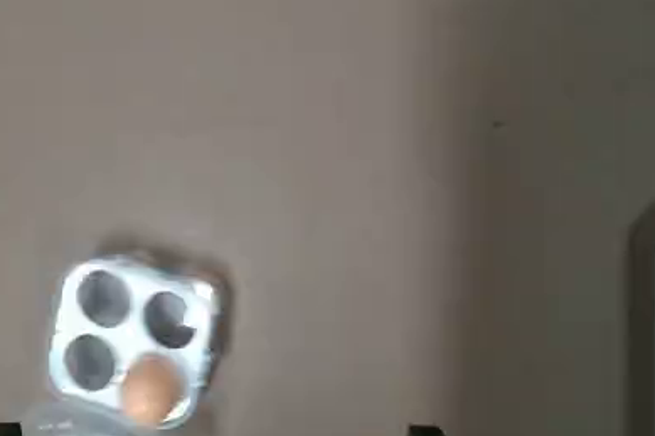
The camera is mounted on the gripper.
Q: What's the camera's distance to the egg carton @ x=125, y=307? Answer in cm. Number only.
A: 44.5
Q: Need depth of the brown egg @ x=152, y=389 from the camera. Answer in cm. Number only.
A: 41.7
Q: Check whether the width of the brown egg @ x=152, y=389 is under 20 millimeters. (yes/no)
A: No.
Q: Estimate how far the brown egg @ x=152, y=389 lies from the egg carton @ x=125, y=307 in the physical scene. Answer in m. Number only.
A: 0.061
